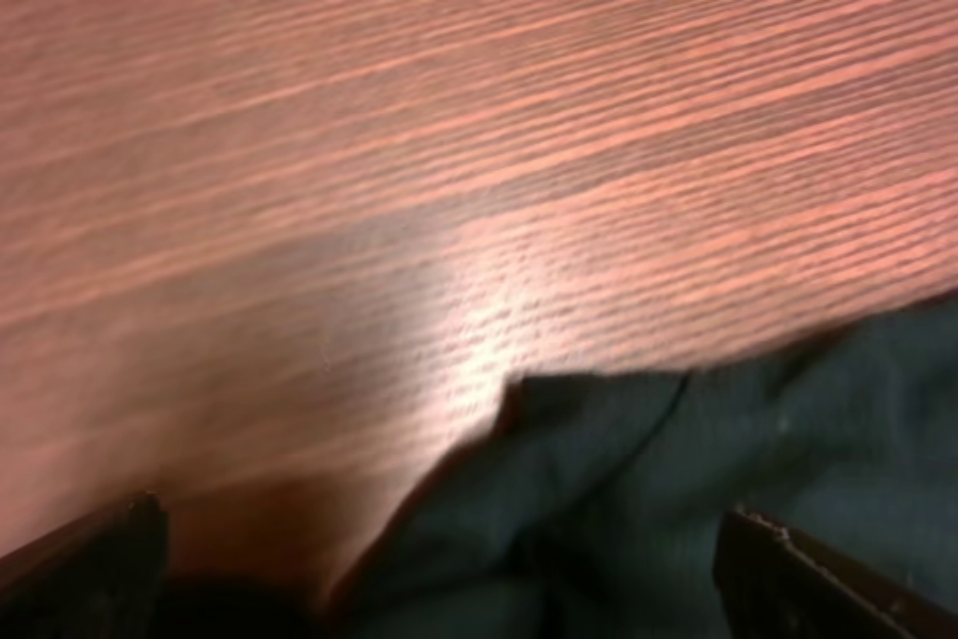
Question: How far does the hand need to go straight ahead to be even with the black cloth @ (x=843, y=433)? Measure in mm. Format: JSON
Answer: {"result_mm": 71}

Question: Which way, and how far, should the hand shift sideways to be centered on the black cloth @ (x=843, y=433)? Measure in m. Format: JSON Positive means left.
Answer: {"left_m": -0.122}

